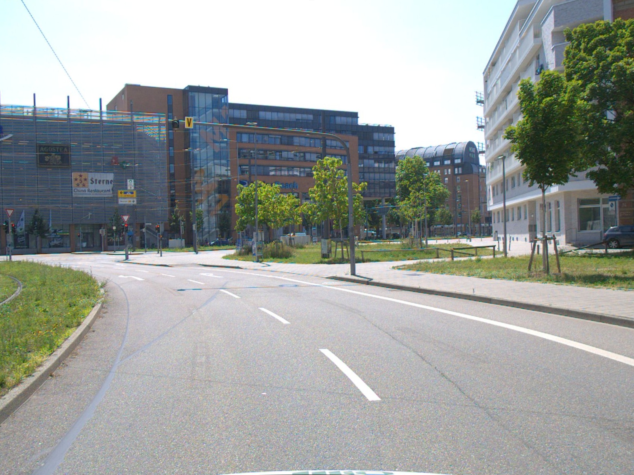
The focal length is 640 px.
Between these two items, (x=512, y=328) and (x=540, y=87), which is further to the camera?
(x=540, y=87)

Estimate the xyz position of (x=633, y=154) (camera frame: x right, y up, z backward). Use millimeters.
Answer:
(14360, 3614, -29196)

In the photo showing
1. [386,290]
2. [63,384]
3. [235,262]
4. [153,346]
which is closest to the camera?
[63,384]

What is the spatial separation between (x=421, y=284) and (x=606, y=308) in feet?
27.1

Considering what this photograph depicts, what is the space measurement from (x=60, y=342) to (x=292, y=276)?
784 inches

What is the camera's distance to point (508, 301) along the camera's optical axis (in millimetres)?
14425

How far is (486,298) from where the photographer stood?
50.8ft

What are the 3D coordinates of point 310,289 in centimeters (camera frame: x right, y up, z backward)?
(-22, -162, -2092)

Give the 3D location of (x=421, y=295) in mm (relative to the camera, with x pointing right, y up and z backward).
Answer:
(2966, -1559, -18139)

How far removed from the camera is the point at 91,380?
716cm

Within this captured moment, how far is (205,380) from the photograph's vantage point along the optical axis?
7229mm

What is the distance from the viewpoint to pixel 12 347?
340 inches

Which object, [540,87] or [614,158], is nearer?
[540,87]

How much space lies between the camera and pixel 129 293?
20.0 metres

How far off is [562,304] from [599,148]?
18261 mm

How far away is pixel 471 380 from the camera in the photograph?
22.7ft

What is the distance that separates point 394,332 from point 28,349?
18.6 feet

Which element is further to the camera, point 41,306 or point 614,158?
point 614,158

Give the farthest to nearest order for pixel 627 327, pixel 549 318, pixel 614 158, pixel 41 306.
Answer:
pixel 614 158
pixel 41 306
pixel 549 318
pixel 627 327

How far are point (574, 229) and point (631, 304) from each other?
3675 centimetres

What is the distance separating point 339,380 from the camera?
7002 millimetres

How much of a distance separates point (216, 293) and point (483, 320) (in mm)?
9810

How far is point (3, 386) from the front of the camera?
629 cm
